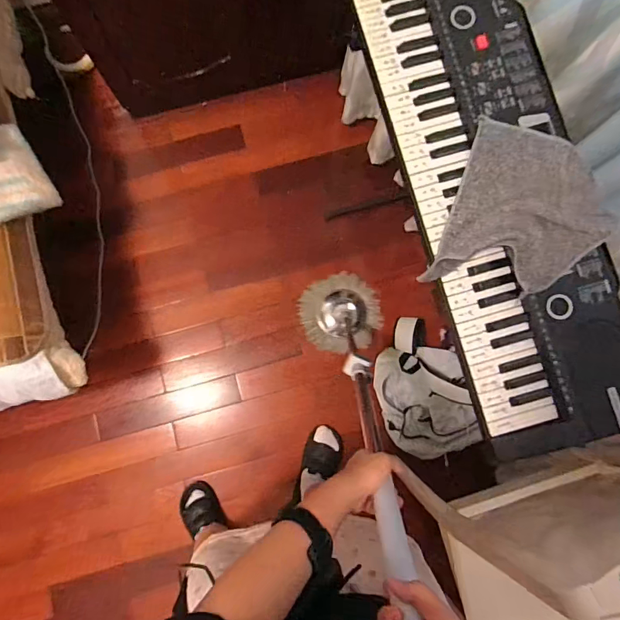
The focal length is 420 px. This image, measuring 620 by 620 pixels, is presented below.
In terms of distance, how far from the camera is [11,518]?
1.36m

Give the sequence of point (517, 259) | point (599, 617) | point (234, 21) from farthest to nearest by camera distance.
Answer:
point (234, 21), point (599, 617), point (517, 259)

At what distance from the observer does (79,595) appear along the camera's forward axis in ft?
4.46

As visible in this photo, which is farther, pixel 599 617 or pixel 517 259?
pixel 599 617

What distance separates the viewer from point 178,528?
1308mm

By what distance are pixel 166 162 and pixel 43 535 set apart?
1.36 meters

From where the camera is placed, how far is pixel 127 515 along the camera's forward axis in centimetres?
136.3

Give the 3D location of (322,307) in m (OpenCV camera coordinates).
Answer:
(0.037, -0.006, 1.407)

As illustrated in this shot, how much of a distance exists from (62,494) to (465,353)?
141.1cm

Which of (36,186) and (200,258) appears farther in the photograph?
(200,258)

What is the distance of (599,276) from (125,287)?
4.259 ft

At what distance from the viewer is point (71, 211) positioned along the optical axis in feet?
4.58

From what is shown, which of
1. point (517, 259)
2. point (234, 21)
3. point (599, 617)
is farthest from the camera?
point (234, 21)

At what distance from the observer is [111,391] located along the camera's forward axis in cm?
135.3

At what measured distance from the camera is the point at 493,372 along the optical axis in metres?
0.56

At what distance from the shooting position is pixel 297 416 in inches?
54.38

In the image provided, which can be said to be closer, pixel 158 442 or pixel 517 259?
pixel 517 259

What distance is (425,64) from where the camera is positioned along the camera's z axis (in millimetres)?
590

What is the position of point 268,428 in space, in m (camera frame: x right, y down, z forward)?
(-0.139, 0.390, 1.391)

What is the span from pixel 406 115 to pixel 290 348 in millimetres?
923

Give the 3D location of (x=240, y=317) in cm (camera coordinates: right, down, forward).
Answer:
(-23.4, 2.7, 140.3)

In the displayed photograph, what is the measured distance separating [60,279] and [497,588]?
4.792 feet

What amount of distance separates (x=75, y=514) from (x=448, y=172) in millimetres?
1510
